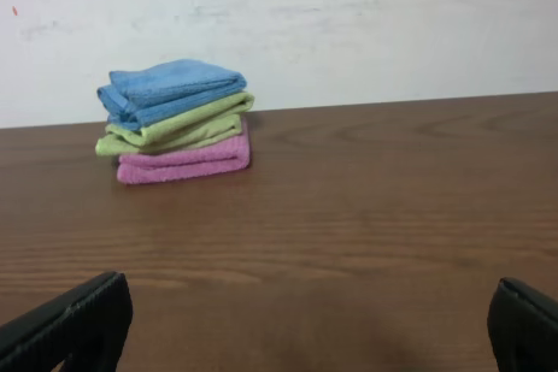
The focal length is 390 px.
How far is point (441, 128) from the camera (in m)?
0.544
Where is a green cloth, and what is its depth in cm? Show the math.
Location: (209, 124)
Edges: (95, 150), (239, 115)
Size in pixels = √((239 - 95)² + (150 - 115)²) = 148 px
True size ≈ 17.9 cm
Depth = focal length · true size / size in pixels = 390 · 17.9 / 148 = 47.2 cm
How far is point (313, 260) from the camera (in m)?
0.340
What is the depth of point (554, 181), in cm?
41.6
